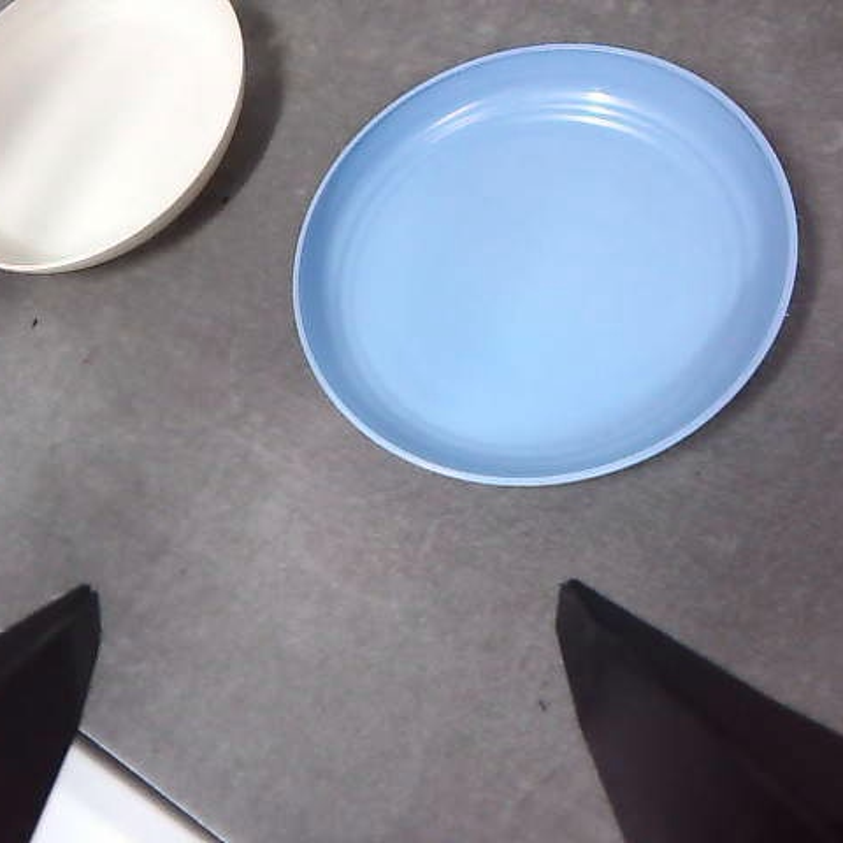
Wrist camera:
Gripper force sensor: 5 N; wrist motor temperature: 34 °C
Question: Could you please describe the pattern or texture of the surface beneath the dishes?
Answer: The surface is grey with a subtle mottled look and a few small dark specks.

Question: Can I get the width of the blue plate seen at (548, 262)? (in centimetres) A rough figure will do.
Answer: 20 centimeters.

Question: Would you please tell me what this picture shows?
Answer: The picture shows a round blue plate and part of a white, bowl-like dish on a grey surface, with two dark gripper fingers at the lower edges.

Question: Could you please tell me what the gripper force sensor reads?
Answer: The gripper force sensor reads 5 N.

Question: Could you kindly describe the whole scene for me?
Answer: An empty blue plate sits on a mottled grey surface, with a white dish partly in view at the upper left. Two dark gripper fingers reach in from the bottom corners. A bit of something white with a dark edge can be seen at the lower left.

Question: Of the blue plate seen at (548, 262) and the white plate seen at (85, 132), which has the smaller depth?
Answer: The blue plate.

